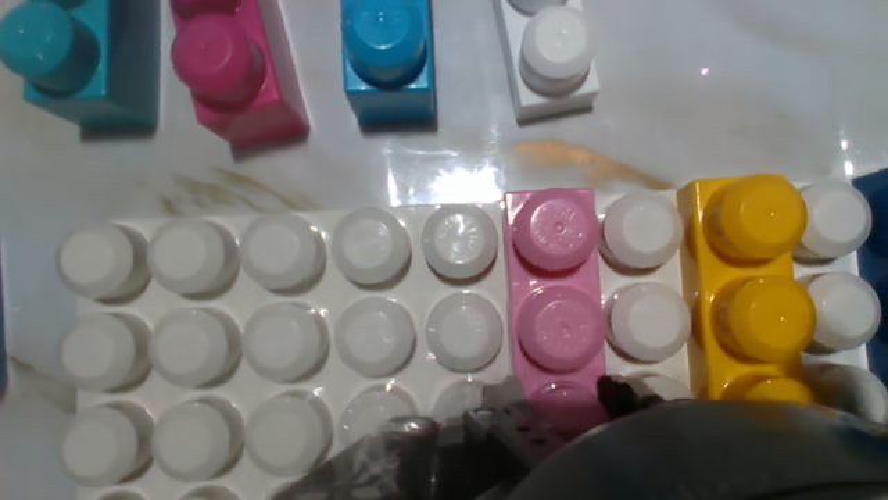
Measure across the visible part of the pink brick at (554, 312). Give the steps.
Real size ≈ 3.2 cm
Edges: (510, 314), (601, 310)
Apparent size = √((601 − 510)² + (314 − 310)²) = 91 px
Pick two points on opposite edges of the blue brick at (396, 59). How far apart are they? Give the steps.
Real size ≈ 3.2 cm
Edges: (343, 62), (433, 58)
Apparent size = √((433 − 343)² + (62 − 58)²) = 90 px
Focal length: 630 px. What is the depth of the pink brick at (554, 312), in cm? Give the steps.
Distance = focal length × real size ÷ apparent size = 630 × 3.2 ÷ 91 = 22.2 cm
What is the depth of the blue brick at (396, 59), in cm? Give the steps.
Distance = focal length × real size ÷ apparent size = 630 × 3.2 ÷ 90 = 22.4 cm
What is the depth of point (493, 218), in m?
0.23
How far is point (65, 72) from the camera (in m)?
0.21
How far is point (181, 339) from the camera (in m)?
0.21
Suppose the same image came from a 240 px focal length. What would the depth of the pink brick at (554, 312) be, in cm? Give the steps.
Distance = focal length × real size ÷ apparent size = 240 × 3.2 ÷ 91 = 8.4 cm
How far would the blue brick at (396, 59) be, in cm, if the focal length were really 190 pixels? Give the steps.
Distance = focal length × real size ÷ apparent size = 190 × 3.2 ÷ 90 = 6.8 cm
